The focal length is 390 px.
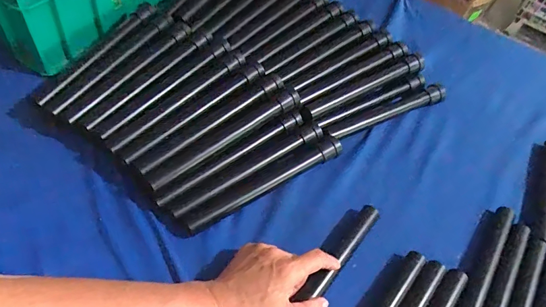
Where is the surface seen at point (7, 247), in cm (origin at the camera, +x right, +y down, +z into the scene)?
(-31.2, 11.1, 45.4)

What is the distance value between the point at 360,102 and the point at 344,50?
10.0 centimetres

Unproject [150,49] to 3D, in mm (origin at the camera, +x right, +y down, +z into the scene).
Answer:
(-184, -156, 580)

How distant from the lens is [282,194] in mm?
519

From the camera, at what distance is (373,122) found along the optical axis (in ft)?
2.029

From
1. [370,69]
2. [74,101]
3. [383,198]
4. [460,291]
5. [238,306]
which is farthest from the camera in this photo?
[370,69]

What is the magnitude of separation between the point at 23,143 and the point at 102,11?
24.2 cm

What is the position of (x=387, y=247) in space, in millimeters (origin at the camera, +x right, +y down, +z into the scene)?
(153, 125, 515)

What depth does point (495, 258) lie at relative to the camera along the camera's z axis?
1.616 ft

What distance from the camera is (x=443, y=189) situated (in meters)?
0.585

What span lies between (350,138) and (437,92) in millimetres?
208

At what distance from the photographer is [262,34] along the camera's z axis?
661 mm

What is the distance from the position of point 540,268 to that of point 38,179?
643mm

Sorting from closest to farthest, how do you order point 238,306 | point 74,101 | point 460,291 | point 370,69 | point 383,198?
1. point 238,306
2. point 460,291
3. point 74,101
4. point 383,198
5. point 370,69

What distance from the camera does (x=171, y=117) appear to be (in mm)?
517

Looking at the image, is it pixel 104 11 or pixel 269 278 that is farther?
pixel 104 11

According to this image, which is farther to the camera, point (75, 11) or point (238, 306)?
point (75, 11)

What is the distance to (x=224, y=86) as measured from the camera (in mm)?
561

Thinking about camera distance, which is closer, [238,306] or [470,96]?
[238,306]

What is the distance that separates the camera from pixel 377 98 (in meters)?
0.641

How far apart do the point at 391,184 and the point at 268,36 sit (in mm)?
317

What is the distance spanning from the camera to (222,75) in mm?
572

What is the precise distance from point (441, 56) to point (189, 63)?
47.1cm
